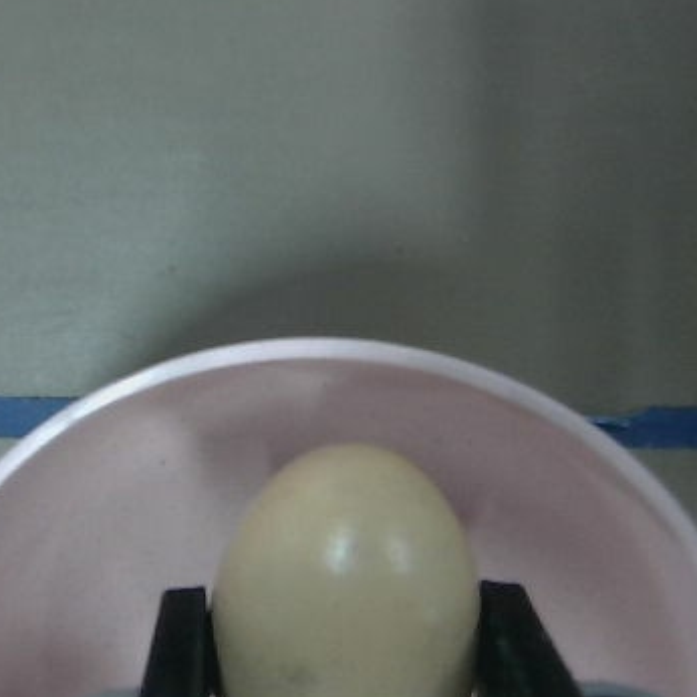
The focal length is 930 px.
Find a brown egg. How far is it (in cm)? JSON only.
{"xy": [345, 593], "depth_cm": 14.3}
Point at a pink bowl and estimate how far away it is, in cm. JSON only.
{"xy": [111, 508], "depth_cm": 22.2}
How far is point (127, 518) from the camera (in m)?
0.225
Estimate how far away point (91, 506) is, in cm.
21.8
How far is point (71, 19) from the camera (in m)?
0.223
